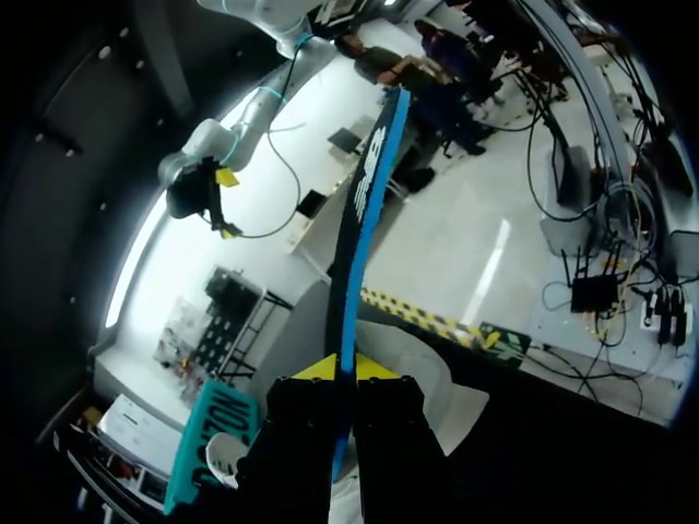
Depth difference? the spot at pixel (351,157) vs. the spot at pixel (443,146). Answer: 0.54 metres.
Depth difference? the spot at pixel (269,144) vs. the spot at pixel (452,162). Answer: 0.55 metres.
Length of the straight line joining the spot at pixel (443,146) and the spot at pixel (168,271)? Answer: 3.94 metres.
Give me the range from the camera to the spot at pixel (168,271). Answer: 2.45 metres.
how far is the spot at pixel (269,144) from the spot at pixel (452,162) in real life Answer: 2.36 metres.
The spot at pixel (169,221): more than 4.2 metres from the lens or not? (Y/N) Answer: N.
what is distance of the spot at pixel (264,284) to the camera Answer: 2.85 metres.
